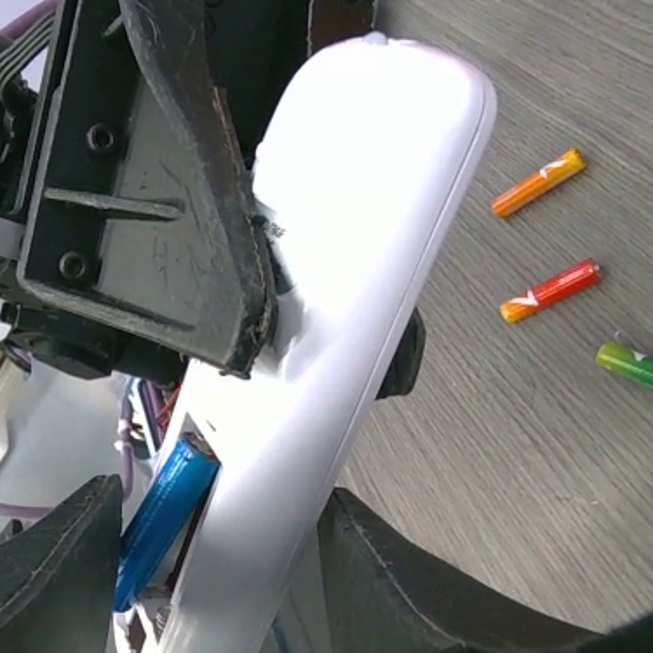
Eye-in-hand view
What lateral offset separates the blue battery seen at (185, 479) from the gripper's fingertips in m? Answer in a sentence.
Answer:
Taken left-right from the claw, the blue battery seen at (185, 479) is located 0.007 meters left.
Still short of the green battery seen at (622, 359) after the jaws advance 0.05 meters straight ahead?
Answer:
yes
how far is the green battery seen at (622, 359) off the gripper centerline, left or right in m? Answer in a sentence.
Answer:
The left/right displacement of the green battery seen at (622, 359) relative to the tool tip is 0.153 meters right.
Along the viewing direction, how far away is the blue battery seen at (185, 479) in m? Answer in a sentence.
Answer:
The range from the camera to the blue battery seen at (185, 479) is 0.136 meters.
